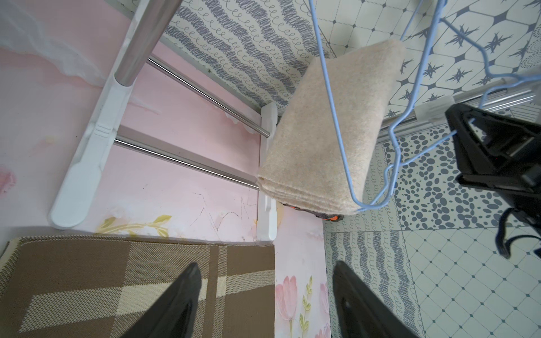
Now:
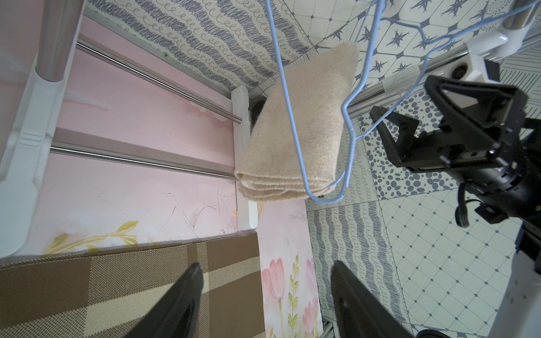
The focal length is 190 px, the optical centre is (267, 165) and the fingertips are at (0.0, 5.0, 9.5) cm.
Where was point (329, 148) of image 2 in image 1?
[360, 168]
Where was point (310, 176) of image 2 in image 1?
[338, 198]
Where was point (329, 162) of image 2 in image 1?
[358, 184]
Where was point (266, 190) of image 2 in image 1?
[288, 199]
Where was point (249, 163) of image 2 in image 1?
[271, 168]
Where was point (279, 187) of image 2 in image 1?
[301, 199]
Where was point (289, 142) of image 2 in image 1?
[316, 153]
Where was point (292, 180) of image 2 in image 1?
[317, 197]
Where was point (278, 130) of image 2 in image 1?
[304, 135]
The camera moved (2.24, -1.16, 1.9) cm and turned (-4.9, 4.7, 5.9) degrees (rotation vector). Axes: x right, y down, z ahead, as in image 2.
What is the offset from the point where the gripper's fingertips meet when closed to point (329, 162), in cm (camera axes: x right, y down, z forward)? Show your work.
In image 1: (358, 184)
Lens distortion: small
With the camera's turn undone = (358, 184) rotated by (4.9, -4.7, -5.9) degrees = (340, 159)
Disparity in x = 340 - 329 = 11 px
Pixels from centre = 340 - 267 = 73 px
Depth = (focal length * move right - pixels from centre * move ahead) / disparity = (190 * 2.24 - 73 * 1.9) / 11 = (425.6 - 138.7) / 11 = 286.9 / 11 = 26.1 cm
Right of the camera = (x - centre x) * depth / focal length = (329 - 267) * 26.1 / 190 = 8.5 cm
Down from the camera = (y - centre y) * depth / focal length = (162 - 165) * 26.1 / 190 = -0.4 cm
Offset = (right, down, depth) - fingertips = (8.5, -0.4, 26.1) - (0.0, 5.0, 9.5) = (8.5, -5.4, 16.6) cm
Between the fingers? no
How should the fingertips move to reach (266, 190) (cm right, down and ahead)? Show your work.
In image 1: (288, 199)
Lens distortion: small
With the camera's turn undone = (288, 199) rotated by (4.9, -4.7, -5.9) degrees = (275, 181)
Disparity in x = 275 - 266 = 9 px, too small to triangulate
Estimated depth ≈ 31.7 cm
Right of the camera ≈ -0.1 cm
Down from the camera ≈ 4.0 cm
Offset = (right, down, depth) - fingertips = (-0.1, 4.0, 31.7) - (0.0, 5.0, 9.5) = (-0.1, -1.0, 22.2) cm
Between the fingers? no
